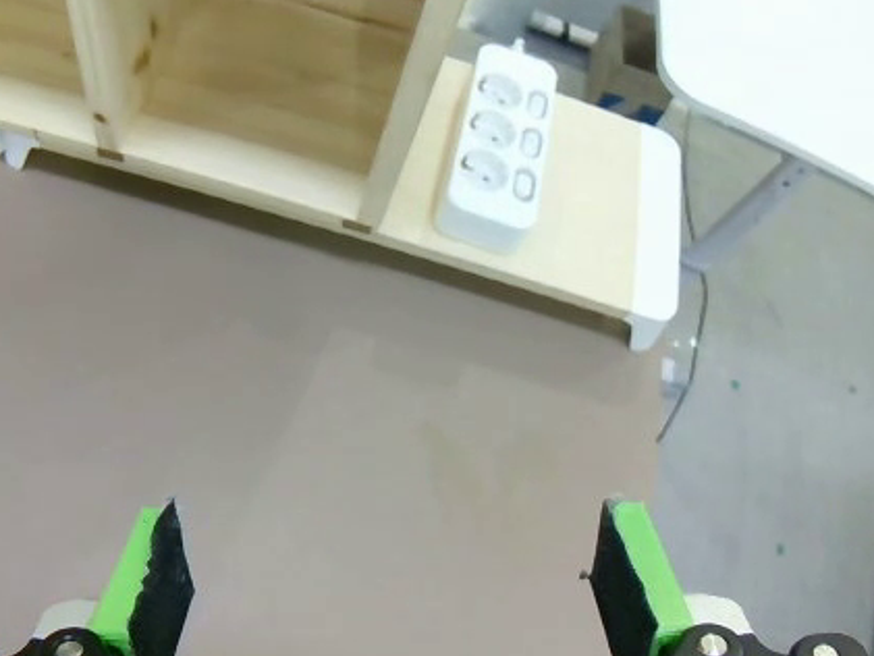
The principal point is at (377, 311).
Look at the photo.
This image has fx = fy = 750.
Prompt: Can you work out the 3D position of the white power strip relative to the camera? Please use x right, y down, z forward and give the numbers in inches.
Response: 3.3, -3.6, 21.0

